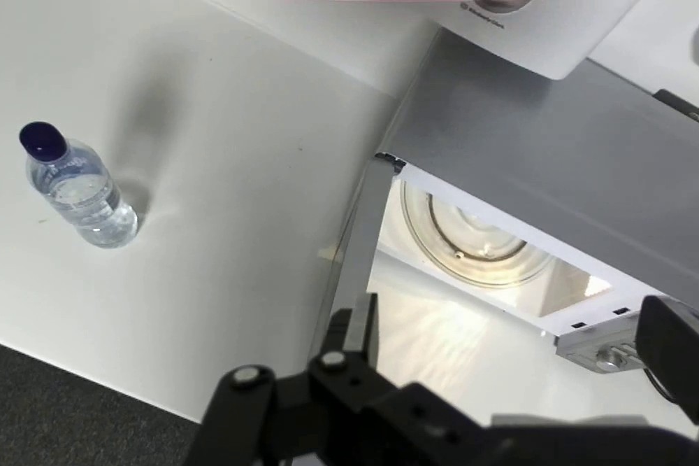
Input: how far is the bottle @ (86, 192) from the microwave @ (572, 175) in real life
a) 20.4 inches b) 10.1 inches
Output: a
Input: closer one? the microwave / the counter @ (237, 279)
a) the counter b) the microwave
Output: b
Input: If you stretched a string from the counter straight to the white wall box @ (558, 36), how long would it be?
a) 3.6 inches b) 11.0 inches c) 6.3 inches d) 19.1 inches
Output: d
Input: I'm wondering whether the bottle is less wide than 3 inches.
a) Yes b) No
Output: a
